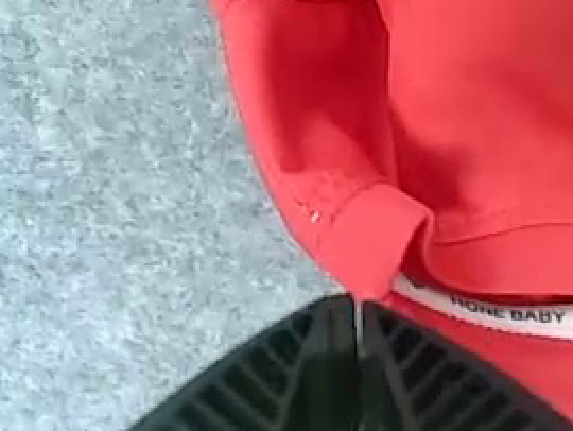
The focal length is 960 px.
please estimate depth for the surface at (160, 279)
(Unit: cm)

26.8

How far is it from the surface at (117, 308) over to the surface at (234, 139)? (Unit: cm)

5.7

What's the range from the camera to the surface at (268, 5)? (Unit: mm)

207

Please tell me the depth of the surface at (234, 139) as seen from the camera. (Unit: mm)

257

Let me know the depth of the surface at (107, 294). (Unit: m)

0.271

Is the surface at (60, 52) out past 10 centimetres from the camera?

yes

